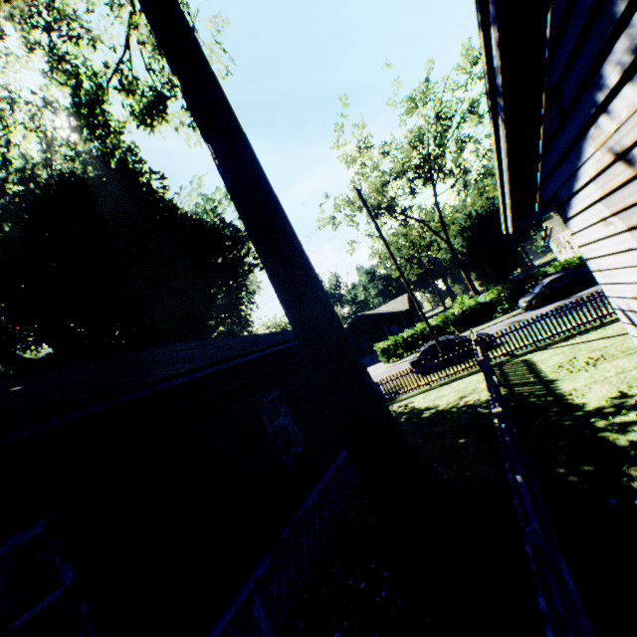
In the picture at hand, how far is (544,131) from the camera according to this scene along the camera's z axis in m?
4.34

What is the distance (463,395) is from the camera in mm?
12570

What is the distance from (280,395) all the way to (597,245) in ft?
22.3

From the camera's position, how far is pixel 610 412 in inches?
270

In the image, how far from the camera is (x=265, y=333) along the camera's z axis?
1059cm

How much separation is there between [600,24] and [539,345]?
1435 cm

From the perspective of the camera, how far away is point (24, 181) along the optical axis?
9500 mm

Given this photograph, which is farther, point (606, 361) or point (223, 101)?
point (606, 361)

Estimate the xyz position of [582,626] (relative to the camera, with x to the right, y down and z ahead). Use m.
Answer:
(2.24, 2.61, 2.70)

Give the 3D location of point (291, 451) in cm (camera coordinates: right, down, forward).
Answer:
(-90, 437, 1048)

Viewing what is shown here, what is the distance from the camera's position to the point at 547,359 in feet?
39.4

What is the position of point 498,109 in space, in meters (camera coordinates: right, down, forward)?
(2.22, -2.57, 3.93)

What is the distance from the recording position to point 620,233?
3.87 meters

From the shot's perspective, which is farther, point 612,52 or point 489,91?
point 489,91

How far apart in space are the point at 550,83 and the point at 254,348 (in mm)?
5659

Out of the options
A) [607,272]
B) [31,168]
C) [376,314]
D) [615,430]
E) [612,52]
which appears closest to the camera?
[612,52]

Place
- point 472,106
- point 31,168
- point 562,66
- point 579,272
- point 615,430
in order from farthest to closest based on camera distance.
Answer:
point 472,106 > point 579,272 > point 31,168 > point 615,430 > point 562,66

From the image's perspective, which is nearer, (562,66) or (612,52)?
(612,52)

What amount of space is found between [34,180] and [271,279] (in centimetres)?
1310

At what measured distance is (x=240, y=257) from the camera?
67.1 feet

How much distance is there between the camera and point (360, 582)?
18.2 ft

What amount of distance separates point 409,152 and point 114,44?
949 inches

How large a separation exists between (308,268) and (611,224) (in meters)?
4.00
